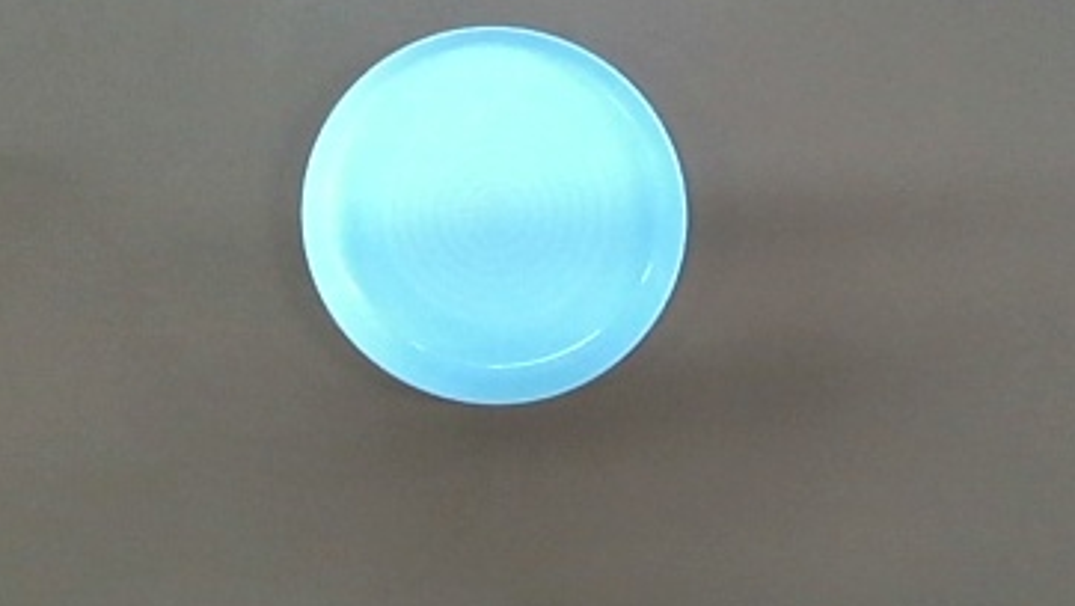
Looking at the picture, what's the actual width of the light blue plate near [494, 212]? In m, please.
Somewhere near 0.185 meters.
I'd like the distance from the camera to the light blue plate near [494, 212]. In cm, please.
Approximately 56.5 centimeters.
